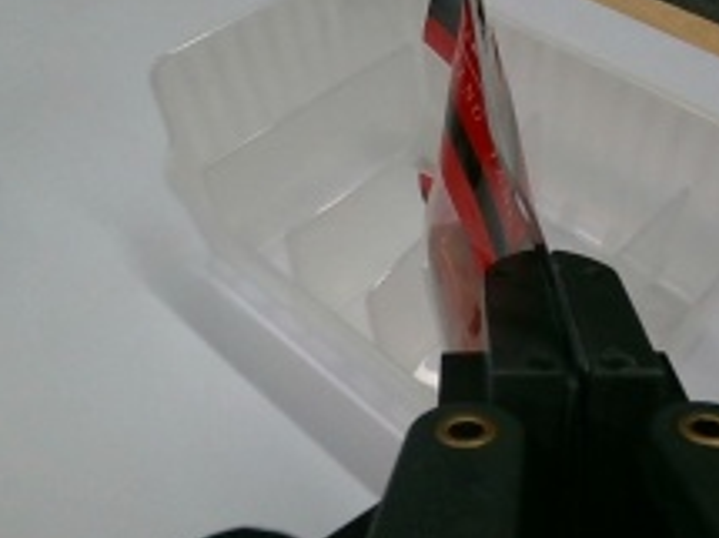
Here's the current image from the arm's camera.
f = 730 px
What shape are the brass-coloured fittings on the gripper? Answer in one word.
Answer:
Round
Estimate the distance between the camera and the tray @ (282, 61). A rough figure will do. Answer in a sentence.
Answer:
By my estimate, the tray @ (282, 61) is 35 cm from the camera.
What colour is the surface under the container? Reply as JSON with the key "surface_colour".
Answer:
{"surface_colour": "white"}
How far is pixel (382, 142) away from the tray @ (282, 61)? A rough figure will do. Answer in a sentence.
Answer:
The 3D distance between pixel (382, 142) and the tray @ (282, 61) comes to 6 cm.
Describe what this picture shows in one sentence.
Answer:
A black gripper holds a thin packet with red and black stripes over a translucent plastic container.
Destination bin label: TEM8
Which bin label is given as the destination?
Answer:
TEM8
